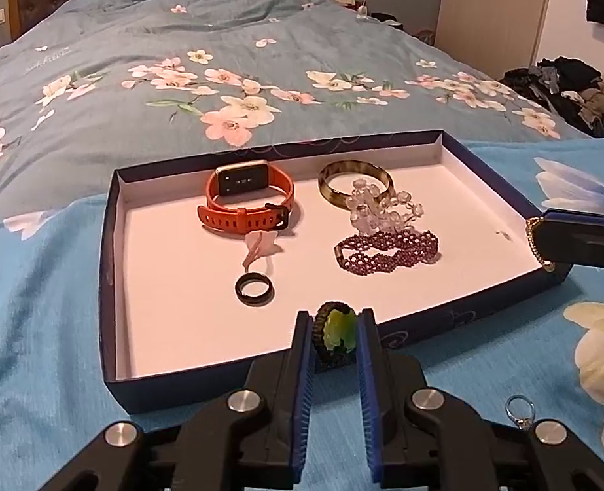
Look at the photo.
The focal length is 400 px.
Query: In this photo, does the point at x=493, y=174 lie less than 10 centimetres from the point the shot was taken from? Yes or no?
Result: no
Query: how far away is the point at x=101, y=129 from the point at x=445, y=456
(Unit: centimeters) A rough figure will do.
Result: 55 centimetres
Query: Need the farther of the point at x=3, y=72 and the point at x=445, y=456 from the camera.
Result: the point at x=3, y=72
